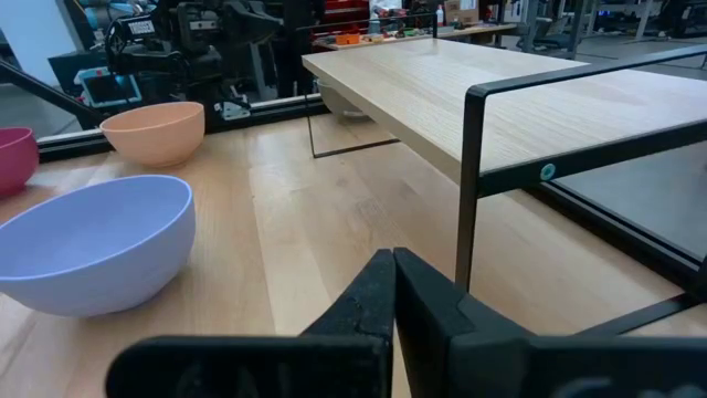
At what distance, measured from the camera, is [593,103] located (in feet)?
0.67

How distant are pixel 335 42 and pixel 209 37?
9.223ft

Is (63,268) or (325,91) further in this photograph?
(325,91)

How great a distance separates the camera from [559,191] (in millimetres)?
388

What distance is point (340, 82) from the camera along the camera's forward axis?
31.3 cm

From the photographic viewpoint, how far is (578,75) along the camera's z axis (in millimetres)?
139

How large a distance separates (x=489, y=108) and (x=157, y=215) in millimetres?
316

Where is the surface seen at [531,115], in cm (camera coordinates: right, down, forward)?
(9.7, -4.8, 19.5)

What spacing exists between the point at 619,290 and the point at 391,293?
0.29m

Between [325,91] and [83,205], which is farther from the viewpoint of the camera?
[325,91]

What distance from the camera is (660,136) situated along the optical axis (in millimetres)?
163

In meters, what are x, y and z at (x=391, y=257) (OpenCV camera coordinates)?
(0.010, 0.015, 0.098)

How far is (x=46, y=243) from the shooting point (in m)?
0.30

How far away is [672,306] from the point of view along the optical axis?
10.20 inches

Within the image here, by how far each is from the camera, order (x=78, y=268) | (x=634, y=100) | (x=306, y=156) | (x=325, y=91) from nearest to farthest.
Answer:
(x=634, y=100)
(x=78, y=268)
(x=306, y=156)
(x=325, y=91)

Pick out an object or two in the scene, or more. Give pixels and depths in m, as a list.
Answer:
- shelf [519, 100]: 0.223 m
- periwinkle bowl [95, 243]: 0.334 m

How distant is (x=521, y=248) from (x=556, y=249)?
3.0 centimetres

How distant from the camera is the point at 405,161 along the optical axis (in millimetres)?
511
